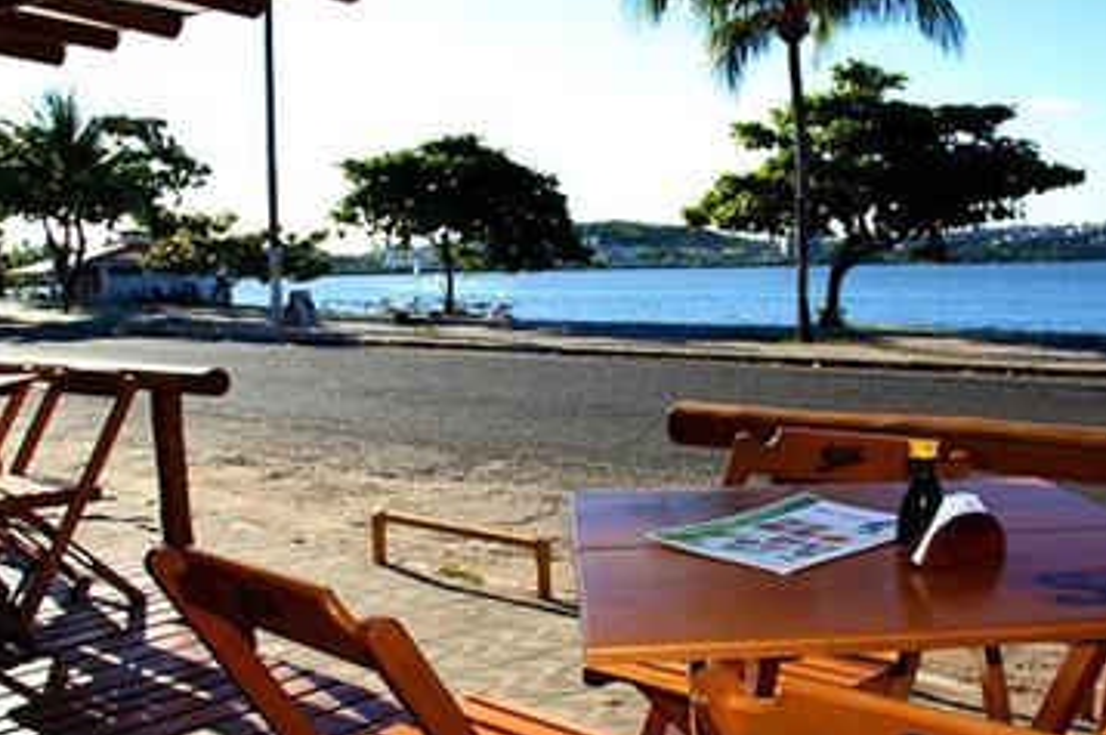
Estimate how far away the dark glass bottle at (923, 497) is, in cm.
271.5
